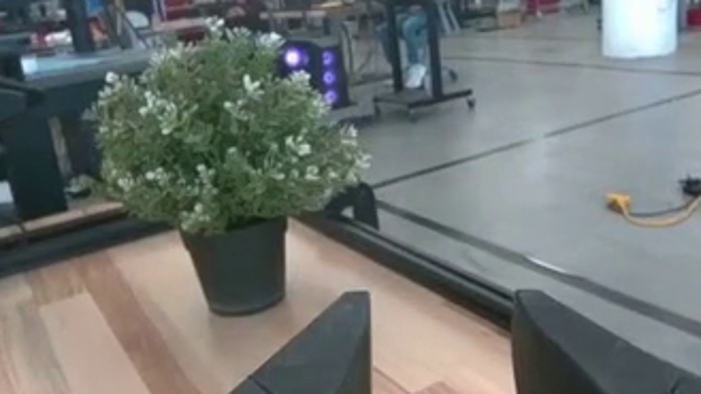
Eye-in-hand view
Q: Depth to pixel (207, 152), please.
A: I'd say 48.7 centimetres.
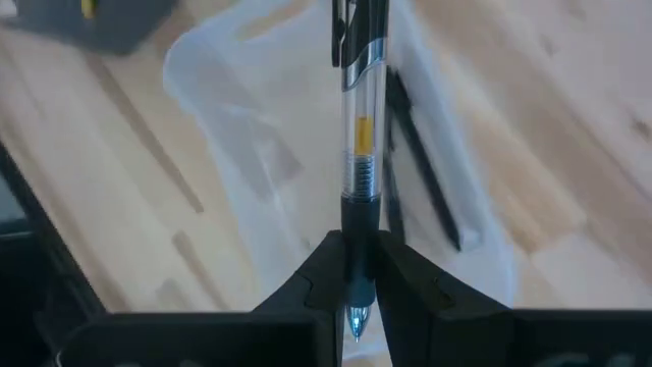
Q: Depth to pixel (85, 69), please.
A: I'd say 31.0 centimetres.
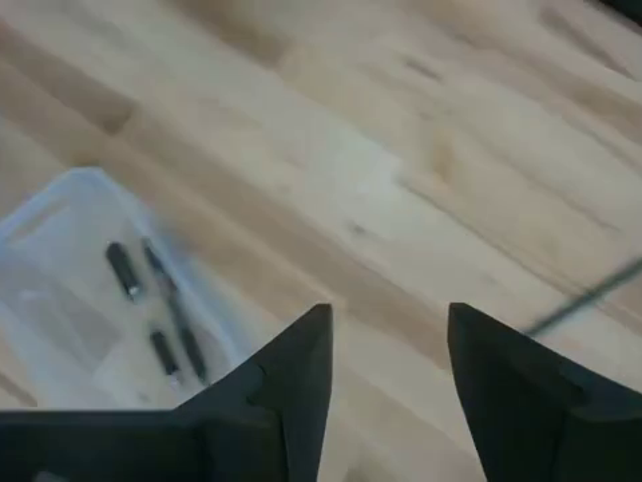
Q: Depth to pixel (524, 106), please.
A: I'd say 37.8 centimetres.
